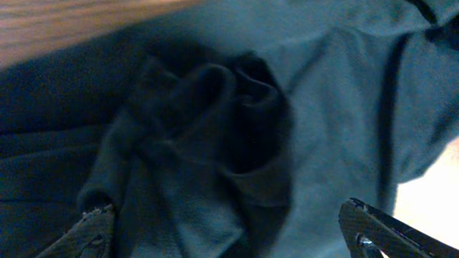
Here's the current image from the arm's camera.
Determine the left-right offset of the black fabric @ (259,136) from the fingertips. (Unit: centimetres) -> Just about 1.9 cm right.
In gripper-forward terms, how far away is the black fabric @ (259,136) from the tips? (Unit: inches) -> About 2.5 in.
